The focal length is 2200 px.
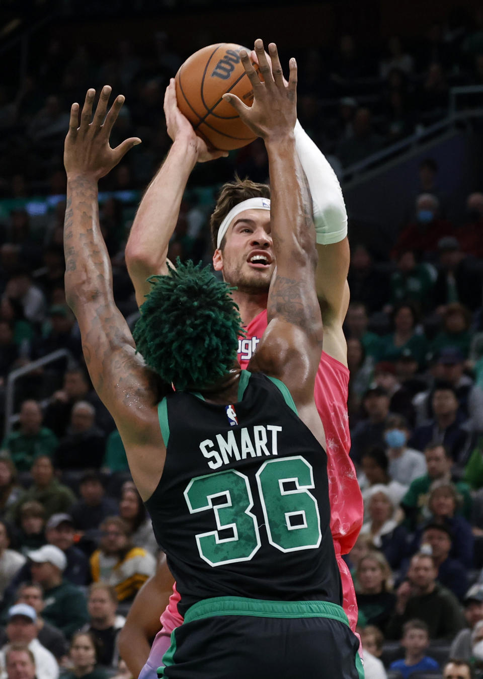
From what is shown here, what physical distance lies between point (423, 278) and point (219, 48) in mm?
14966

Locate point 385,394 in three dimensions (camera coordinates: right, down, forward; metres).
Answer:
(1.24, 0.48, 18.98)

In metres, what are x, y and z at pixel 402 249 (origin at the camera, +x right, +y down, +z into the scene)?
(1.79, -1.00, 24.58)

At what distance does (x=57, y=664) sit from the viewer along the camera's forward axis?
15516 millimetres

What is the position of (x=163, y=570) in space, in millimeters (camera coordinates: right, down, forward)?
(-298, 887, 8453)

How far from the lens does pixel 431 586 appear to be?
14.6 m

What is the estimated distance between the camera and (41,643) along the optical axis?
15984 mm

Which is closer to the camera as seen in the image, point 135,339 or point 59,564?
point 135,339

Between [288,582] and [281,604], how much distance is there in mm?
59

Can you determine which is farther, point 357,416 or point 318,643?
point 357,416

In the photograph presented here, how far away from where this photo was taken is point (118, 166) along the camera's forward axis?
1180 inches

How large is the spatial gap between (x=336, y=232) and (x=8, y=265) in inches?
824

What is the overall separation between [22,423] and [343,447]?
15.1 meters

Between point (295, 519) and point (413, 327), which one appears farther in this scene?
point (413, 327)

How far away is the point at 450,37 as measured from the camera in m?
29.7

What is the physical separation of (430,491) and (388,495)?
1.81 ft

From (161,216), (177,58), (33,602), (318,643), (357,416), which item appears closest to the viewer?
(318,643)

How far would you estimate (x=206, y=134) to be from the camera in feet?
26.2

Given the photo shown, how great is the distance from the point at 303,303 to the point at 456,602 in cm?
855

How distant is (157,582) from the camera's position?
8.51 m

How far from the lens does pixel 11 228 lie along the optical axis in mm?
29359

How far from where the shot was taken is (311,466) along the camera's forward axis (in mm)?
5824

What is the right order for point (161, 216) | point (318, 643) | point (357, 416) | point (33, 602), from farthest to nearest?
point (357, 416)
point (33, 602)
point (161, 216)
point (318, 643)
